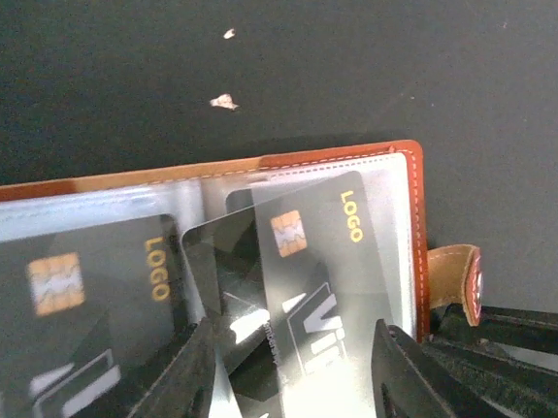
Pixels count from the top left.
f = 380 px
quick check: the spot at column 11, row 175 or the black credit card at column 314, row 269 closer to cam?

spot at column 11, row 175

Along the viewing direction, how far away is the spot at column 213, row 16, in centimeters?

9.9

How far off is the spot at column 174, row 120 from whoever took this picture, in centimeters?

9.6

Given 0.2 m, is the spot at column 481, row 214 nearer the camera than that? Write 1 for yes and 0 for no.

1

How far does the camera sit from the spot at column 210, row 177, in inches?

3.7

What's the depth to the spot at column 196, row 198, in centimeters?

9.1

